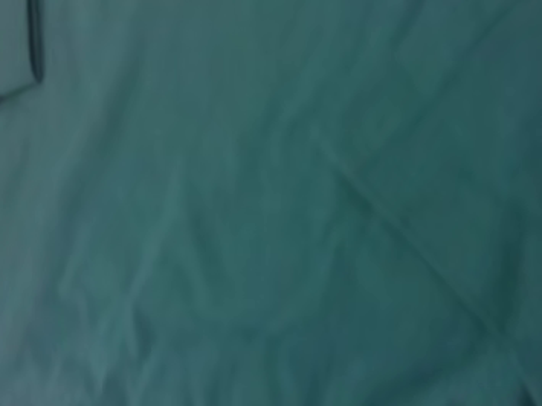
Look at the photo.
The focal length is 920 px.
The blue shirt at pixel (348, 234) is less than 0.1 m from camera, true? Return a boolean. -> false
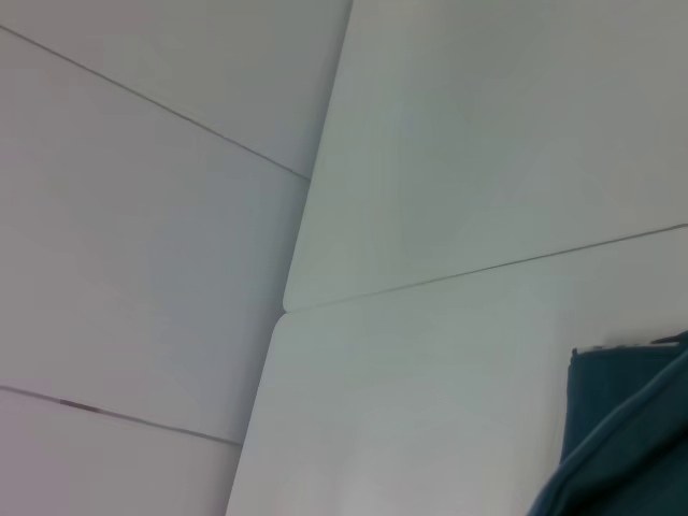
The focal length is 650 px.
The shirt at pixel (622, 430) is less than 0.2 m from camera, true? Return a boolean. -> false
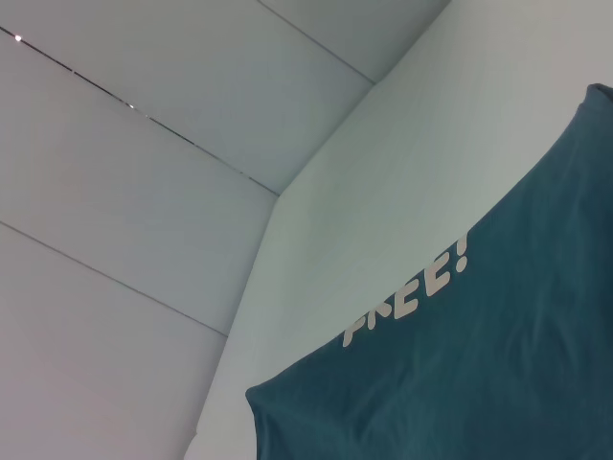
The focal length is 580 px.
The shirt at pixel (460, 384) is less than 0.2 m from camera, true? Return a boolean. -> false
